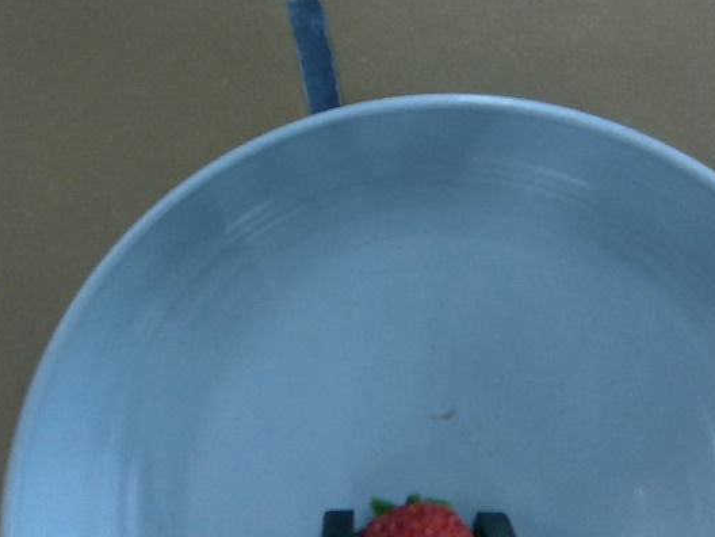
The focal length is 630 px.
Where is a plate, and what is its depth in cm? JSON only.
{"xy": [486, 303], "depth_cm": 15.9}
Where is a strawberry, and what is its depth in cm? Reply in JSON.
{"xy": [429, 517], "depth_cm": 14.8}
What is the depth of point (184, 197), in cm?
14.6
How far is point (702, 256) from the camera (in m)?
0.149
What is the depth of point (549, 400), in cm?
15.6
